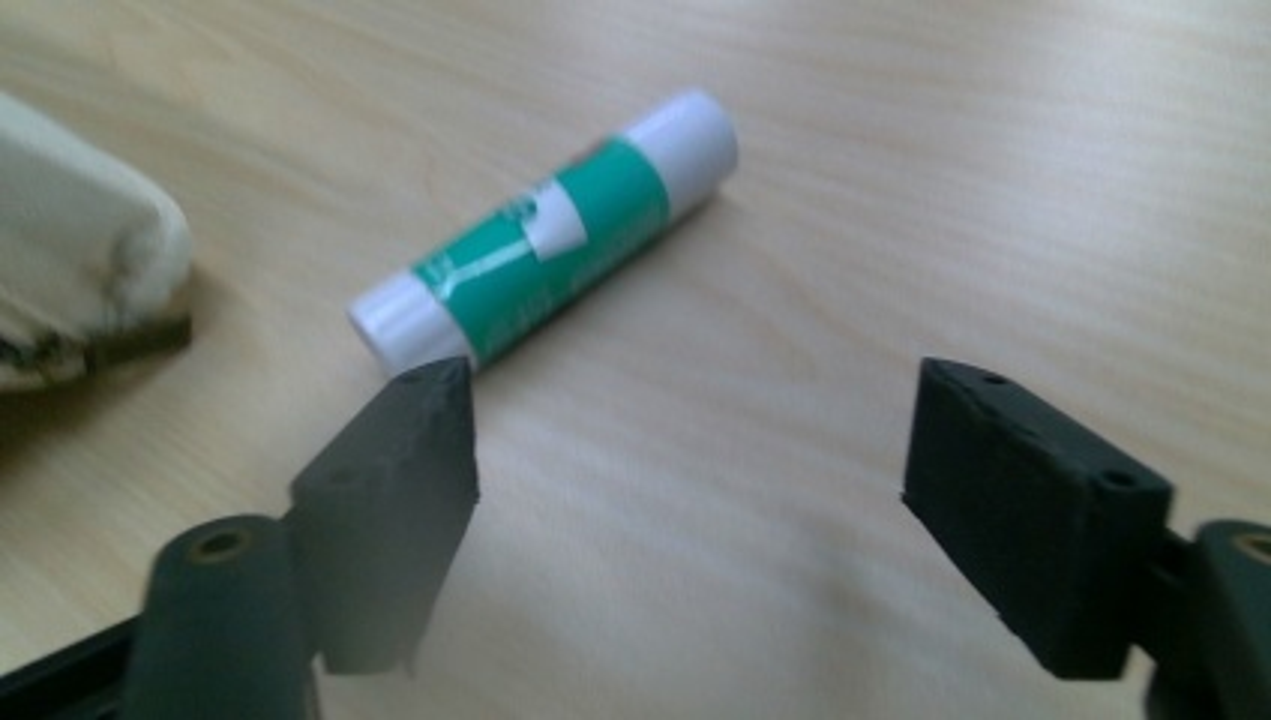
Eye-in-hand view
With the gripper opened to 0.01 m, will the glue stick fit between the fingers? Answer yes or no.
No.

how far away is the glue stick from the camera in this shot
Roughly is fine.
0.13 m.

